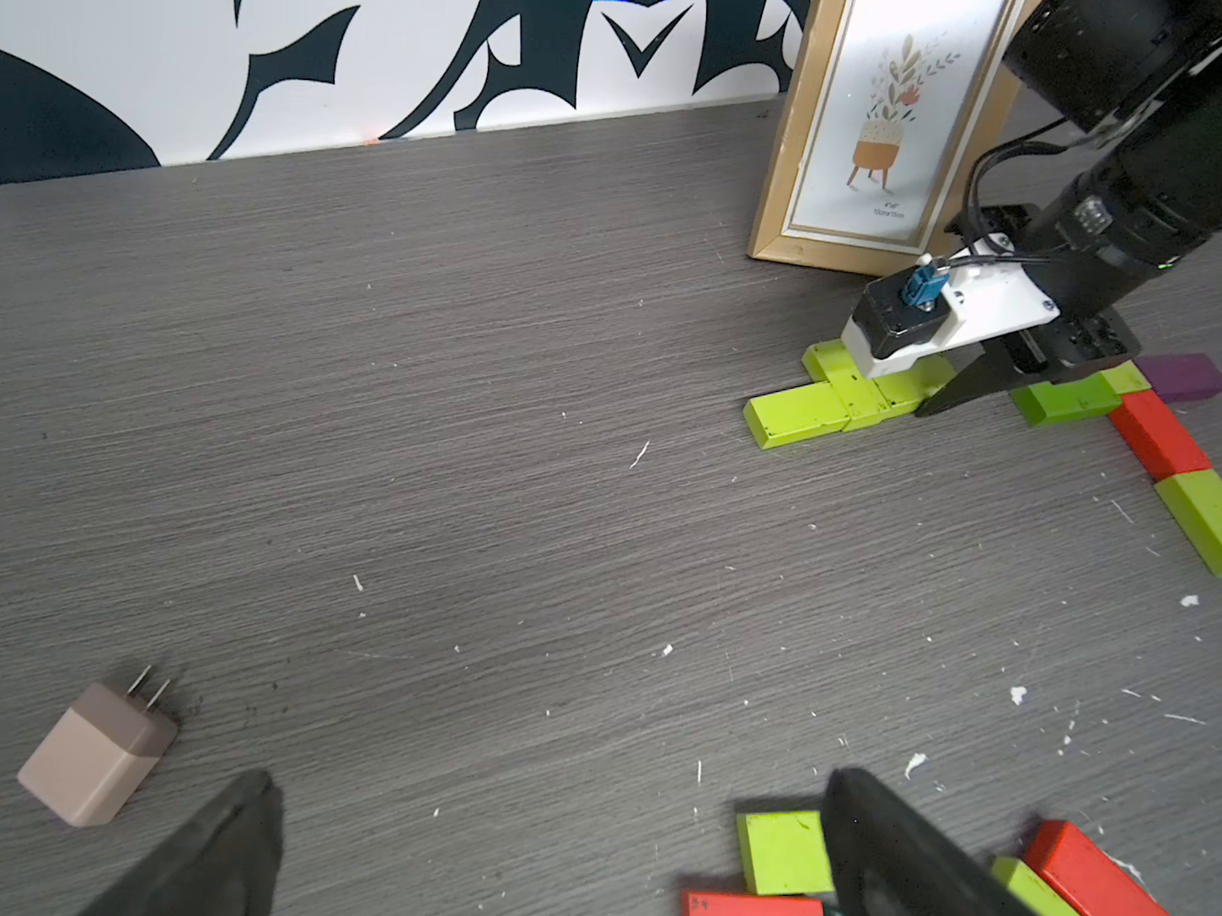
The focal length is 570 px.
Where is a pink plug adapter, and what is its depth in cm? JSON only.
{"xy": [99, 757], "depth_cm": 25.2}
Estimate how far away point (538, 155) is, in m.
0.498
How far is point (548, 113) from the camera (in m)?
0.522
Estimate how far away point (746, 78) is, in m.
0.546
